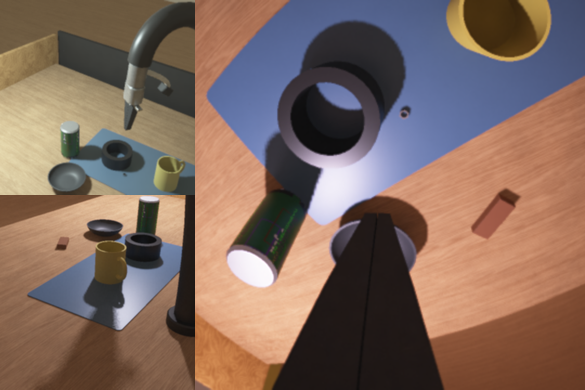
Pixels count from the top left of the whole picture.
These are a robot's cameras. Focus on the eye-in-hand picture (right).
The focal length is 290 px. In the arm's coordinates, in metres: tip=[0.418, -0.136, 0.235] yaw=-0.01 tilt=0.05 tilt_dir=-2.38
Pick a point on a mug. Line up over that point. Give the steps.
Mug: pixel (499, 26)
Where the gripper would land: (397, 116)
Gap right in the picture ≈ 0.103 m
Gap up in the picture ≈ 0.110 m
Picture right, in the arm's axes = (cos(yaw), sin(yaw)) = (cos(-0.01), sin(-0.01)) = (1.000, -0.010)
Picture up, in the arm's axes = (-sin(yaw), cos(yaw)) = (0.010, 1.000)
Move = gap right · picture right + gap up · picture up = 0.103 · (1.000, -0.010) + 0.110 · (0.010, 1.000) = (0.104, 0.109) m
Goal = tip + move = (0.418, -0.136) + (0.104, 0.109) = (0.522, -0.027) m
Length of the move = √(0.104² + 0.109²) = 0.151 m
Lined up to begin with (within 0.02 m)? 0.151 ≥ 0.02, so no
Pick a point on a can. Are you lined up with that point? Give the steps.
Can: pixel (267, 238)
Where the gripper would land: (397, 116)
Gap right in the picture ≈ -0.136 m
Gap up in the picture ≈ -0.104 m
Picture right, in the arm's axes = (cos(yaw), sin(yaw)) = (cos(-0.01), sin(-0.01)) = (1.000, -0.010)
Picture up, in the arm's axes = (-sin(yaw), cos(yaw)) = (0.010, 1.000)
Move = gap right · picture right + gap up · picture up = -0.136 · (1.000, -0.010) + (-0.104) · (0.010, 1.000) = (-0.137, -0.103) m
Goal = tip + move = (0.418, -0.136) + (-0.137, -0.103) = (0.281, -0.239) m
Length of the move = √((-0.137)² + (-0.103)²) = 0.171 m
Lined up (within 0.02 m)? 0.171 ≥ 0.02, so no
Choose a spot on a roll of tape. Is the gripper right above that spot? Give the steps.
Roll of tape: pixel (310, 136)
Where the gripper would land: (397, 116)
Gap right in the picture ≈ -0.095 m
Gap up in the picture ≈ -0.015 m
Picture right, in the arm's axes = (cos(yaw), sin(yaw)) = (cos(-0.01), sin(-0.01)) = (1.000, -0.010)
Picture up, in the arm's axes = (-sin(yaw), cos(yaw)) = (0.010, 1.000)
Move = gap right · picture right + gap up · picture up = -0.095 · (1.000, -0.010) + (-0.015) · (0.010, 1.000) = (-0.095, -0.014) m
Goal = tip + move = (0.418, -0.136) + (-0.095, -0.014) = (0.323, -0.150) m
Length of the move = √((-0.095)² + (-0.014)²) = 0.096 m
Lined up (within 0.02 m)? 0.096 ≥ 0.02, so no
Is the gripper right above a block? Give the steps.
Block: pixel (493, 216)
Where the gripper would land: (397, 116)
Gap right in the picture ≈ 0.129 m
Gap up in the picture ≈ -0.123 m
Picture right, in the arm's axes = (cos(yaw), sin(yaw)) = (cos(-0.01), sin(-0.01)) = (1.000, -0.010)
Picture up, in the arm's axes = (-sin(yaw), cos(yaw)) = (0.010, 1.000)
Move = gap right · picture right + gap up · picture up = 0.129 · (1.000, -0.010) + (-0.123) · (0.010, 1.000) = (0.128, -0.124) m
Goal = tip + move = (0.418, -0.136) + (0.128, -0.124) = (0.546, -0.260) m
Length of the move = √(0.128² + (-0.124)²) = 0.178 m
Lined up (within 0.02 m)? 0.178 ≥ 0.02, so no
